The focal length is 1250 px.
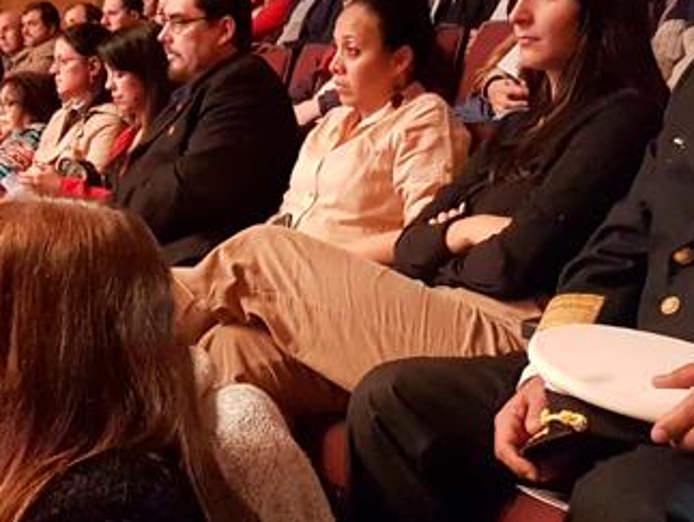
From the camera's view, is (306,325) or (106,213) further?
(306,325)

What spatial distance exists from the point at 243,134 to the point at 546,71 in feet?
2.77

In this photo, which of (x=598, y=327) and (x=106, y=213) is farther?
(x=598, y=327)

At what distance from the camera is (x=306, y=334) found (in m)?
1.74

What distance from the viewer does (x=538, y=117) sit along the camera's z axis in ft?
6.70

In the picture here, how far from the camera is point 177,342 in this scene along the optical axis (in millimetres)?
1021

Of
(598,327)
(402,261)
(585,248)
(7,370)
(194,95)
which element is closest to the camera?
(7,370)

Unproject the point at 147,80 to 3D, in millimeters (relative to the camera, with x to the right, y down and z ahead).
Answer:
(-506, -456, 3148)

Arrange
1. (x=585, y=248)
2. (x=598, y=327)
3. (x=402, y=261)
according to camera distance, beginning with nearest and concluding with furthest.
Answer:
(x=598, y=327) < (x=585, y=248) < (x=402, y=261)

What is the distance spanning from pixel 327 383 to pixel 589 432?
0.57m

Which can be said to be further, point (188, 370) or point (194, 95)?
point (194, 95)

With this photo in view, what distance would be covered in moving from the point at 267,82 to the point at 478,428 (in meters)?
1.42

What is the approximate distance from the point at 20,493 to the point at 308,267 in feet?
2.82

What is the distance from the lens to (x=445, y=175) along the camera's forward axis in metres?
2.26

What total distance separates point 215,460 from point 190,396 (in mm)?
56

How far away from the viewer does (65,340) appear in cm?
97

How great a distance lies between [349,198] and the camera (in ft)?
7.66

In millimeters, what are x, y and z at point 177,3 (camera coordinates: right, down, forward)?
(-383, -579, 2807)

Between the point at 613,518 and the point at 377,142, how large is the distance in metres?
1.29

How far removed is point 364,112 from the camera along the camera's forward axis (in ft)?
8.06

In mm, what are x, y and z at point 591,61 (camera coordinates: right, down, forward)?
(377, -308, 1964)

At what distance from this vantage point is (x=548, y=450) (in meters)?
1.33

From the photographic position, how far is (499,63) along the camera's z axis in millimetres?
2423
